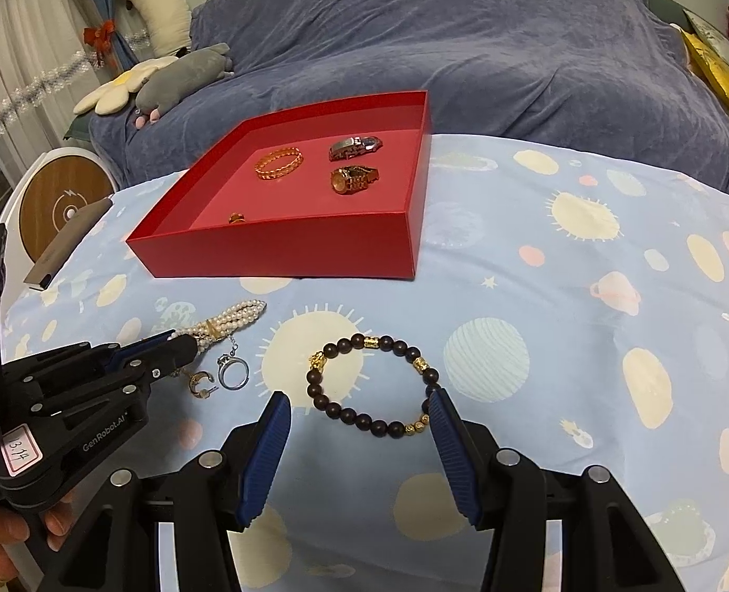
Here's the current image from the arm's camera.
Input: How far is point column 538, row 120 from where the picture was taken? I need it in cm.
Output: Roughly 57.8 centimetres from the viewpoint.
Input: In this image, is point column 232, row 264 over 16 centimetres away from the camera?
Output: yes
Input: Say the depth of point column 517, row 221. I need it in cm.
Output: About 21.7 centimetres.
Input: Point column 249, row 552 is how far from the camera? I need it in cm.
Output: It's roughly 10.9 centimetres from the lens.
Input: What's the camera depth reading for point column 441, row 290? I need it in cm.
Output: 18.8 centimetres.
